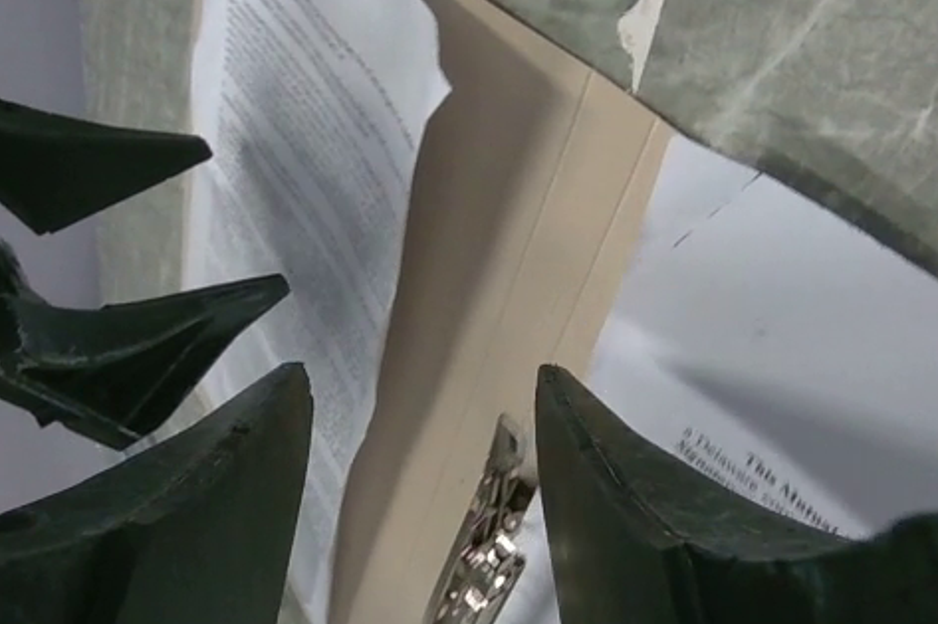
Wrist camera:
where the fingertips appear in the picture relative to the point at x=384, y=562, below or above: above
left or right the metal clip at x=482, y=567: right
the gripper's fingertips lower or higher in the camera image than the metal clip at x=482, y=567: higher
